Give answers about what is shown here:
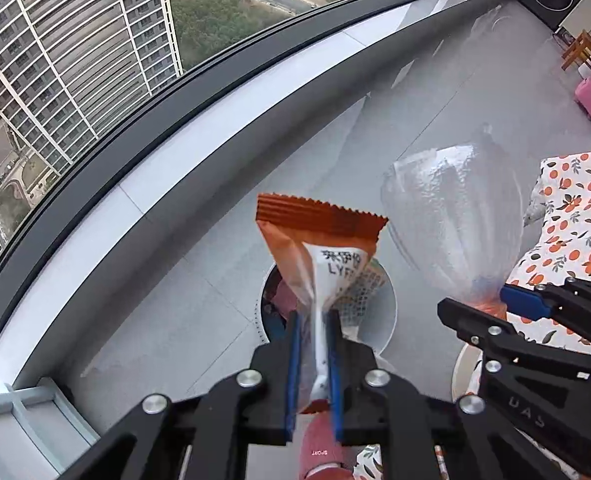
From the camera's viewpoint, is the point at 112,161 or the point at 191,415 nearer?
the point at 191,415

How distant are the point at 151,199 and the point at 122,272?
0.206 meters

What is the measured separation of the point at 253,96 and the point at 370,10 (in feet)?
2.025

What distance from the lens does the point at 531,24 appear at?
164.9 centimetres

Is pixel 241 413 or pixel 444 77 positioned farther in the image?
pixel 444 77

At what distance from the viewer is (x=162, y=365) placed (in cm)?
67.1

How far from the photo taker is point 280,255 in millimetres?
109

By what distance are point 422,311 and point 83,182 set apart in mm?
888

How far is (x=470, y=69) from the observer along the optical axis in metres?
1.144

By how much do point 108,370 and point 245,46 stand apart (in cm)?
92.9

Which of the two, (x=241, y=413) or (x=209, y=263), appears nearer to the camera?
(x=241, y=413)

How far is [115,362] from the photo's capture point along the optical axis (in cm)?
65.9

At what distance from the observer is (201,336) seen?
70.1cm

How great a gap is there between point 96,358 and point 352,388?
33.45 inches

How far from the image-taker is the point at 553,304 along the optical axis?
149 millimetres

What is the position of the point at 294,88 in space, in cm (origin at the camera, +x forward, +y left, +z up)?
(69.6, 0.6, 37.7)

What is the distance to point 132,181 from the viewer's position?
0.586m

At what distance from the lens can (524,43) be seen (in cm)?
143.3

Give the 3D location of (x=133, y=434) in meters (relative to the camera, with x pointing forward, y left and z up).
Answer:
(0.053, 0.038, -0.044)

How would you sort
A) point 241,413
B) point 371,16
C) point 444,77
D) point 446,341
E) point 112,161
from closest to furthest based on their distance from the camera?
point 241,413 → point 112,161 → point 446,341 → point 371,16 → point 444,77

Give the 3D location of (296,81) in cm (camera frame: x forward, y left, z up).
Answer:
(70.5, 0.1, 40.2)

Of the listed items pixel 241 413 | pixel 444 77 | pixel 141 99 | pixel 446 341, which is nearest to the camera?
pixel 241 413

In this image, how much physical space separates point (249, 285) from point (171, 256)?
0.218 meters
